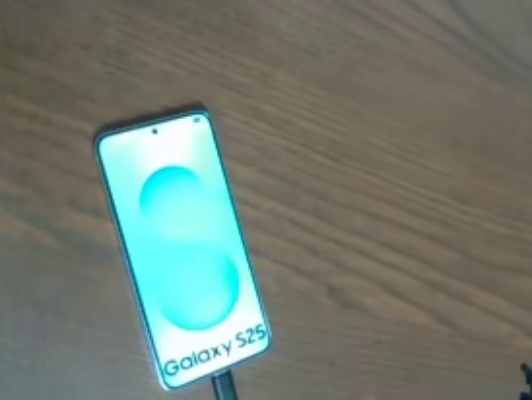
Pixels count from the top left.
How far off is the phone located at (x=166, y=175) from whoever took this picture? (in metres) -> 0.354 metres
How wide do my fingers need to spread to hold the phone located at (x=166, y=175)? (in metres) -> 0.069 metres
